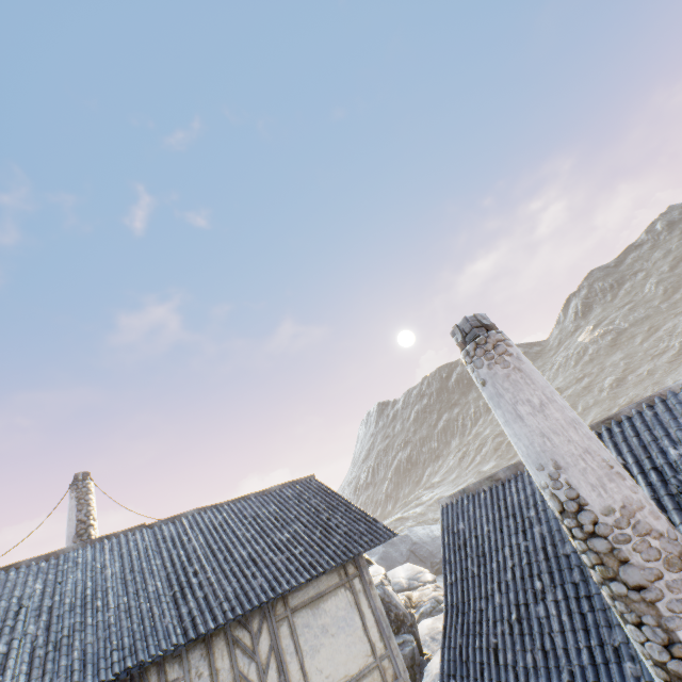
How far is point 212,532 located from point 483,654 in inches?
288

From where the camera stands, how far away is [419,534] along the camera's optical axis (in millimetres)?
34781

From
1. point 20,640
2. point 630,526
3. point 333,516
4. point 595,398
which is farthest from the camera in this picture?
point 595,398

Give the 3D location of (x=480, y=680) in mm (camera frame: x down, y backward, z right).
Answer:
(5882, -5910, 2410)

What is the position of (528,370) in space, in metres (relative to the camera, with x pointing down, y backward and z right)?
(0.39, -4.59, 2.52)

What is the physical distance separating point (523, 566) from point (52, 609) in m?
9.67

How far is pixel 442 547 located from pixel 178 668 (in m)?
6.11

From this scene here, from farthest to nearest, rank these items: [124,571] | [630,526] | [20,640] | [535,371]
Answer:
[124,571], [20,640], [535,371], [630,526]

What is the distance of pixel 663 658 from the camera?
3252mm

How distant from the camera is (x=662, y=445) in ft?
17.4

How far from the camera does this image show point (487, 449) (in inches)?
2569

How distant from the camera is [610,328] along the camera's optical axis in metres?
68.9

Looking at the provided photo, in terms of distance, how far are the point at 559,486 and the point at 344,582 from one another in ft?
24.0

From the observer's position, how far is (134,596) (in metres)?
7.59

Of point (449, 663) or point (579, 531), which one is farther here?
point (449, 663)

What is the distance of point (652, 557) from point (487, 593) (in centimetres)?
439

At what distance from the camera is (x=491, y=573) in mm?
6871

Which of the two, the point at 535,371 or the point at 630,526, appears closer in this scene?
the point at 630,526

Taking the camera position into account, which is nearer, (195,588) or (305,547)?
(195,588)

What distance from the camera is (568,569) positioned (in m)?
5.63

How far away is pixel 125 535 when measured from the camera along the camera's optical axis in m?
9.77

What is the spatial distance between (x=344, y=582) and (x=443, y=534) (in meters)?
2.94

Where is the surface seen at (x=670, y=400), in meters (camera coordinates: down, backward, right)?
(0.95, -5.48, 5.30)
